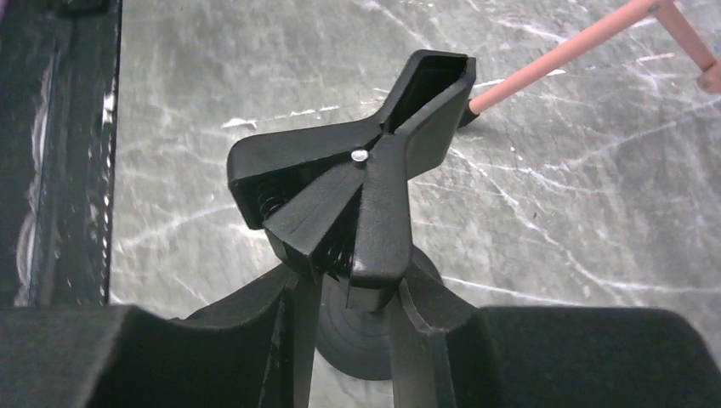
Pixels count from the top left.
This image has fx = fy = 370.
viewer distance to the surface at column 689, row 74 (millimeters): 343
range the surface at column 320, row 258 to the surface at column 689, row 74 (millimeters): 427
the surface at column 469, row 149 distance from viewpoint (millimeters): 330
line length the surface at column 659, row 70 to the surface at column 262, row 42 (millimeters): 385
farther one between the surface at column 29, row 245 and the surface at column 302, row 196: surface at column 29, row 245
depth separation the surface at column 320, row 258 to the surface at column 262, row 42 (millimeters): 286
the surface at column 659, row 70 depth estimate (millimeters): 345
